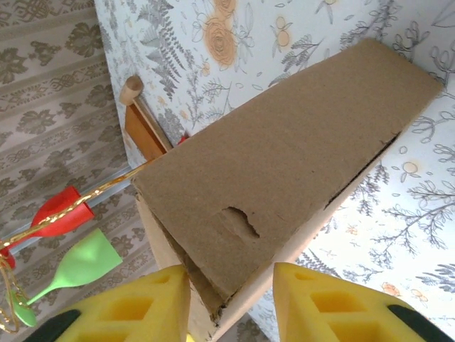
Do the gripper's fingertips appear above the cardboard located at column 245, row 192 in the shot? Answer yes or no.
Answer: No
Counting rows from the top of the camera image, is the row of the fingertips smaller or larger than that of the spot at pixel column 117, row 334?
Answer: Smaller
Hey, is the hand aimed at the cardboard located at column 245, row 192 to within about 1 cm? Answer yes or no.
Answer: No
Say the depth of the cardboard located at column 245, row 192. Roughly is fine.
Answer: 9 cm
